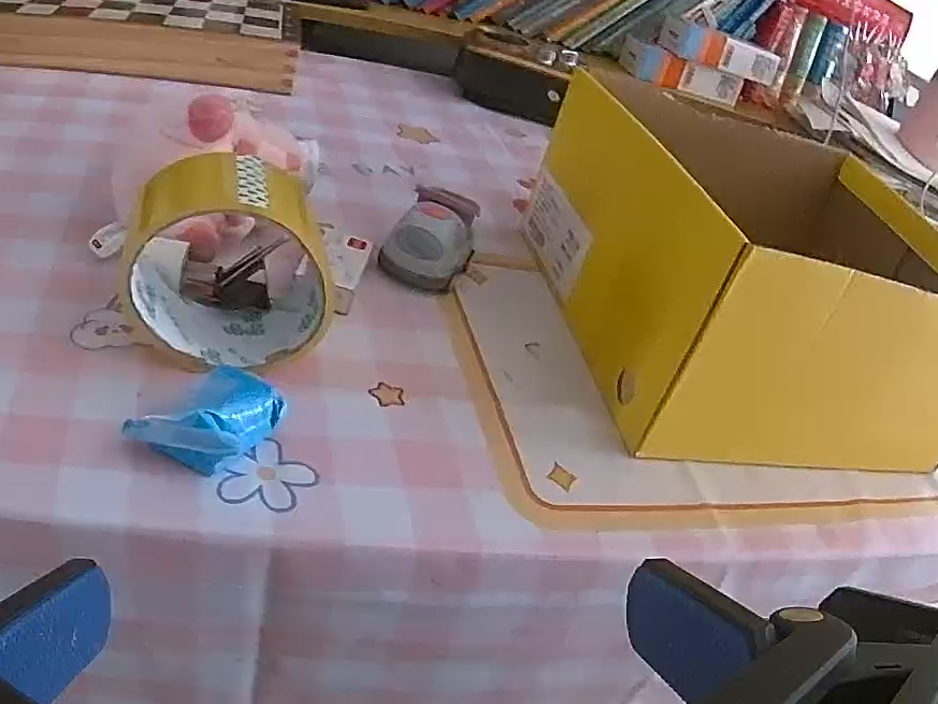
Query: How much length does the crumpled blue plastic bag located at (204, 421) have? Roughly is fine.
Result: approx. 2 inches
Query: Tell me the distance from the camera to the crumpled blue plastic bag located at (204, 421). Roughly is fine.
Result: approx. 11 inches
Query: Is the crumpled blue plastic bag located at (204, 421) more than 3 inches wide, edge to edge?
Result: nope
